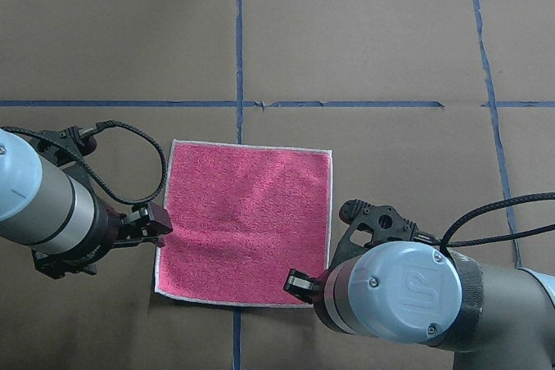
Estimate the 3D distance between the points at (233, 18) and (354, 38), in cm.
20.3
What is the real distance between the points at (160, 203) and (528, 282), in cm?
51.9
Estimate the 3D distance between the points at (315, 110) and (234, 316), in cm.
33.8
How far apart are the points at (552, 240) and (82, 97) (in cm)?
73.5
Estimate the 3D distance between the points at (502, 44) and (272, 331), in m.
0.592
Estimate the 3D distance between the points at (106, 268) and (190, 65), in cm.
34.7
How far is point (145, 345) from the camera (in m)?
0.765
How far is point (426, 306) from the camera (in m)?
0.423
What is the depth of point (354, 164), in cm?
86.0
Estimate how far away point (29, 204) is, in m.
0.448
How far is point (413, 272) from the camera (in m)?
0.425
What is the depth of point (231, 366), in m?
0.758
